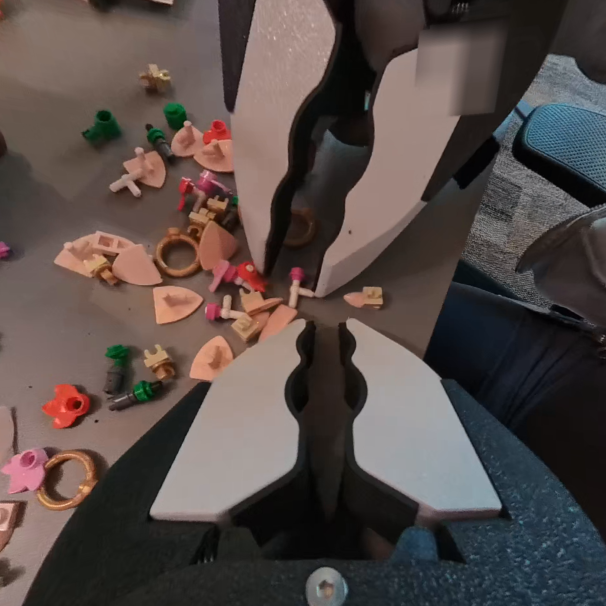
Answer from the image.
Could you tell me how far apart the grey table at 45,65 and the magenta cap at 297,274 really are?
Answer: 16.4 cm.
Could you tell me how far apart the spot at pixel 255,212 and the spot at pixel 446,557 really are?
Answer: 11.8 cm.
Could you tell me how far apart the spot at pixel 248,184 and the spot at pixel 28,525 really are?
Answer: 13.6 cm.
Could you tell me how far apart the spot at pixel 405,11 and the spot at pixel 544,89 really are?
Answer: 156.8 cm.
